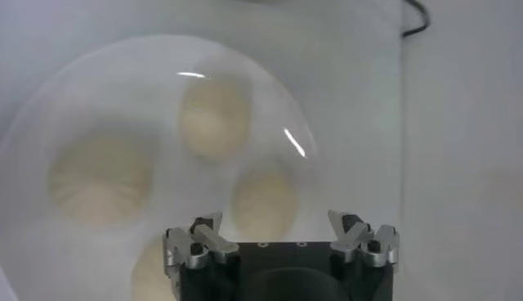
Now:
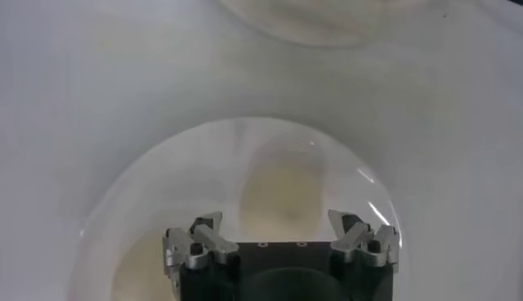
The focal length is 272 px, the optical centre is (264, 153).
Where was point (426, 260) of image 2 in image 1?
[335, 178]
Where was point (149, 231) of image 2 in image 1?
[87, 137]
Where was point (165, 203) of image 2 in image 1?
[105, 111]
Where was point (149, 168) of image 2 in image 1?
[88, 75]
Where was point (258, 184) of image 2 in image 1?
[195, 102]
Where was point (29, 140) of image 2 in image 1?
out of view
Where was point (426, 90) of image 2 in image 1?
[326, 44]
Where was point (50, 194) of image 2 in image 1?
out of view
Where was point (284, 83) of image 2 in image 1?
[216, 21]
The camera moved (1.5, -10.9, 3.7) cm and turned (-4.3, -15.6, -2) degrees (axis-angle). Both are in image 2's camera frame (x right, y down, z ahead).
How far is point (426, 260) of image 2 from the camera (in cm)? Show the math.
Match in image 1: (335, 178)
Lens distortion: small
Corrected for the turn = (335, 178) rotated by (4.3, 15.6, 2) degrees = (421, 163)
Shift in y = 163 - 260 = -97 px
Pixels from centre = 163 - 153 = 10 px
Depth = (focal length · move down - pixels from centre · move ahead) / shift = (272 · (-10.9) - 10 · 3.7) / (-97) = (-2964.8 - 37) / (-97) = -3001.8 / (-97) = 30.9 cm
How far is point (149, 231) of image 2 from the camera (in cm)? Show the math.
Match in image 1: (87, 137)
Lens distortion: small
Corrected for the turn = (87, 137) rotated by (4.3, 15.6, 2) degrees = (179, 115)
Shift in y = 115 - 231 = -116 px
Pixels from centre = 115 - 153 = -38 px
Depth = (focal length · move down - pixels from centre · move ahead) / shift = (272 · (-10.9) - (-38) · 3.7) / (-116) = (-2964.8 - (-140.6)) / (-116) = -2824.2 / (-116) = 24.3 cm
